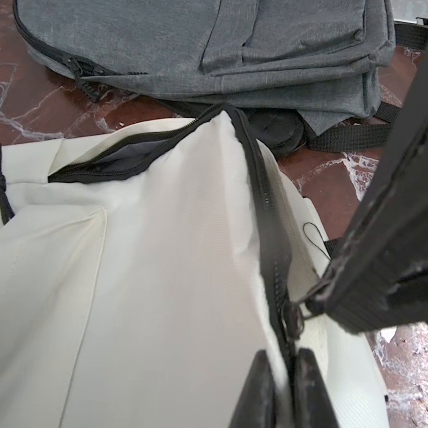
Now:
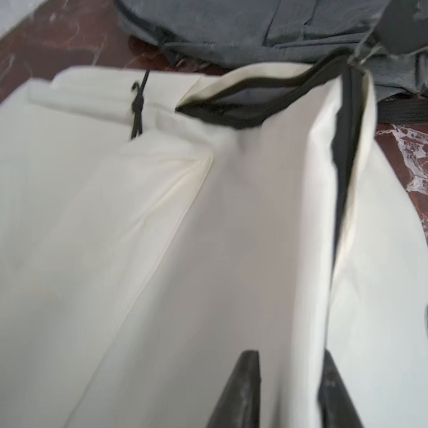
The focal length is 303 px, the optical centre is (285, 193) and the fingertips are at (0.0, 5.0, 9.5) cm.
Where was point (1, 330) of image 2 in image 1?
out of view
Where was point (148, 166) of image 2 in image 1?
[37, 241]
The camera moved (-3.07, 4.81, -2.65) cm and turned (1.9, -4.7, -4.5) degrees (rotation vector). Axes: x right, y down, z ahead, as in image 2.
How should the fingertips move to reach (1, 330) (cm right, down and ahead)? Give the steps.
Match in image 1: out of view, so can't triangulate
Depth by eye ≈ 18.0 cm
Right of the camera ≈ -16.9 cm
Down from the camera ≈ 7.6 cm
From the fingertips = (right, down, depth) - fingertips = (-16.9, 7.6, 18.0) - (0.0, 5.0, 9.5) = (-16.9, 2.6, 8.5) cm
Between the fingers? no
